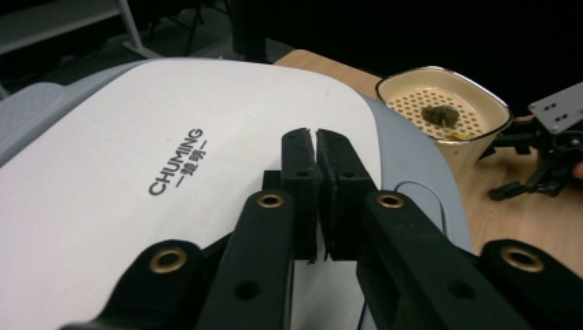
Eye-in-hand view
In three-dimensional space, how far apart are the surface at (103, 172) and the cream pot @ (475, 140)? Answer in a sentence. A straight line from the surface at (103, 172) to the cream pot @ (475, 140) would be 34.1cm long.
What's the distance to the surface at (285, 116) from the camera position? Answer in a sentence. The picture puts the surface at (285, 116) at a depth of 13.6cm.
Depth of the cream pot @ (475, 140) from the viewer? Answer in a sentence. The cream pot @ (475, 140) appears at a camera distance of 32.0cm.
Is the surface at (561, 143) set back farther from the camera than the surface at (355, 164)? Yes.
Depth reading at the surface at (167, 227)? Answer in a sentence. Seen from the camera, the surface at (167, 227) lies at a depth of 9.2cm.
